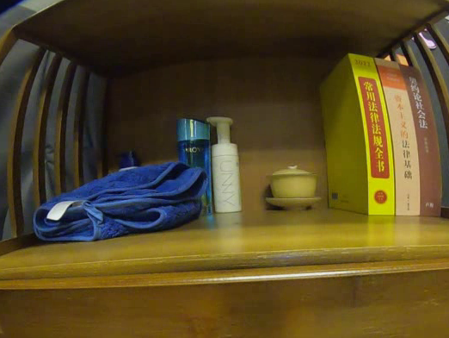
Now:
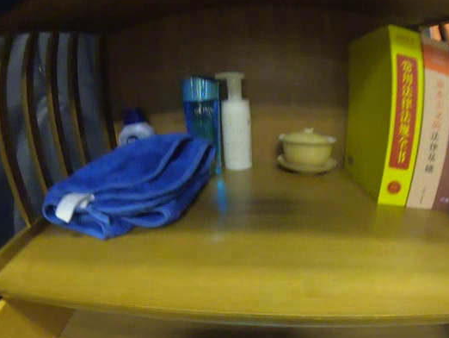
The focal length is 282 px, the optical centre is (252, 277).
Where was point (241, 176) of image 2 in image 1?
[231, 216]
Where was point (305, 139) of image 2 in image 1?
[291, 172]
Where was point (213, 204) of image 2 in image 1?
[204, 225]
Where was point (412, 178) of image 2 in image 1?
[395, 186]
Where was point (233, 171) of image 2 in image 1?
[223, 212]
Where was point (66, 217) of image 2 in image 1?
[56, 218]
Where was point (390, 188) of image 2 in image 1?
[377, 198]
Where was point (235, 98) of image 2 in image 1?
[224, 142]
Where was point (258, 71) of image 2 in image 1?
[244, 119]
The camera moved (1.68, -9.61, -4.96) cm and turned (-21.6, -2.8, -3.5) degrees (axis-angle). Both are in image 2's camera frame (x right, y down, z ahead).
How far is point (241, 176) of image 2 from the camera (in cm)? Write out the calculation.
In image 1: (231, 216)
Lens distortion: too large to triangulate
Estimated depth ~ 42.1 cm
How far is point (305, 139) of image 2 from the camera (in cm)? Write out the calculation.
In image 1: (291, 172)
Lens distortion: too large to triangulate
Estimated depth ~ 36.9 cm
